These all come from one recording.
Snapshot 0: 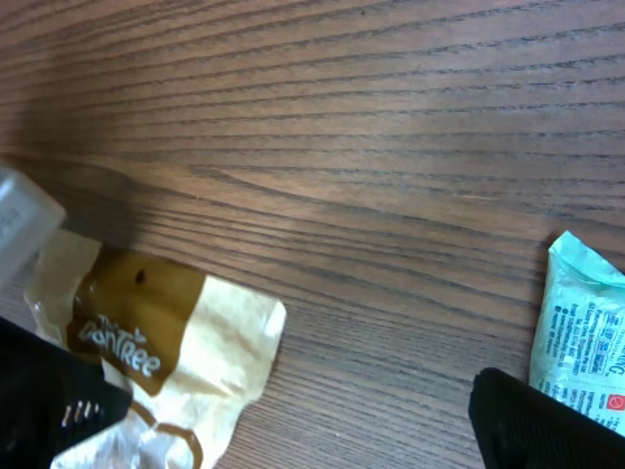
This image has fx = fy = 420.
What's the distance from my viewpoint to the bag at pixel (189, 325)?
Somewhere near 20.6 cm.
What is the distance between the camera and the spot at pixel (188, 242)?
It's about 20.8 cm away.
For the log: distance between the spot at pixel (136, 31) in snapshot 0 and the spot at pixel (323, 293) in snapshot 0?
~15.6 cm
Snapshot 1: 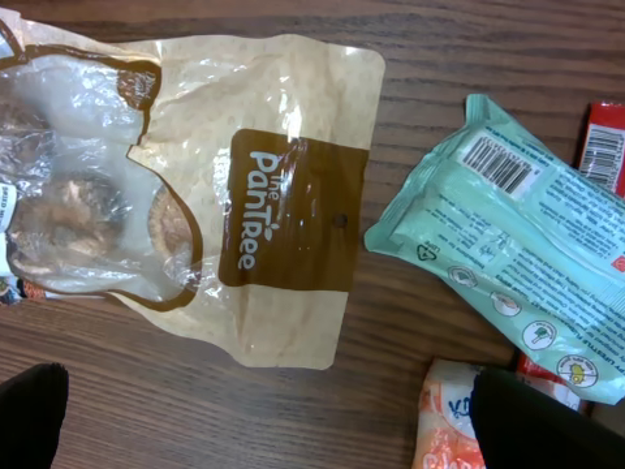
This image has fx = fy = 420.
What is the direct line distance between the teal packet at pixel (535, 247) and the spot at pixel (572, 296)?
Straight line: 2.3 cm.
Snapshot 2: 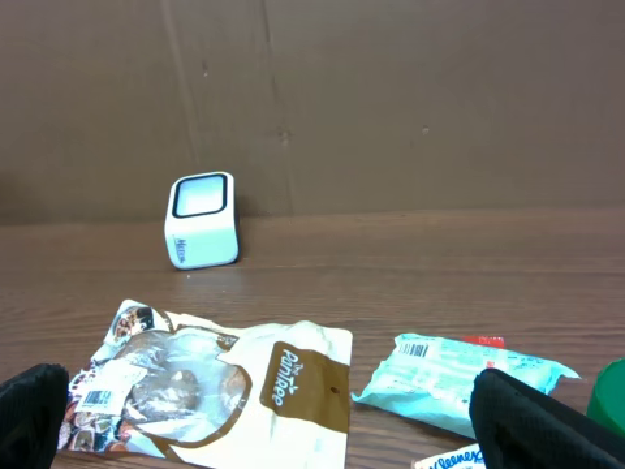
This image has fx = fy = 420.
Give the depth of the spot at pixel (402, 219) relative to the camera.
Maybe 60.5 cm.
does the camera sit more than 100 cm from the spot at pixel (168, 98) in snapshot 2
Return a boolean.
False
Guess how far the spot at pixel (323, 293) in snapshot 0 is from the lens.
Approximately 19.1 cm.
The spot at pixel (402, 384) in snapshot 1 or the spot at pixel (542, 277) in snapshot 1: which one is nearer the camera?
The closer one is the spot at pixel (542, 277) in snapshot 1.
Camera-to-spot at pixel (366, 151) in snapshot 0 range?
I'd say 17.5 cm.
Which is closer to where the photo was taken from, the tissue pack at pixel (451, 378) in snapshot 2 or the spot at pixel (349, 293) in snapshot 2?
I'd say the tissue pack at pixel (451, 378) in snapshot 2.
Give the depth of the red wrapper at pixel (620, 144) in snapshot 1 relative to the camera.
19.2 cm from the camera.
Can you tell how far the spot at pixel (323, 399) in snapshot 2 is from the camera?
The camera is 31.4 cm from the spot at pixel (323, 399) in snapshot 2.
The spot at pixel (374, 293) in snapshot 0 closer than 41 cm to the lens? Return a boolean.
True
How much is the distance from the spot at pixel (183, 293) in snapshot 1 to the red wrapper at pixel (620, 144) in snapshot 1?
I get 20.3 cm.
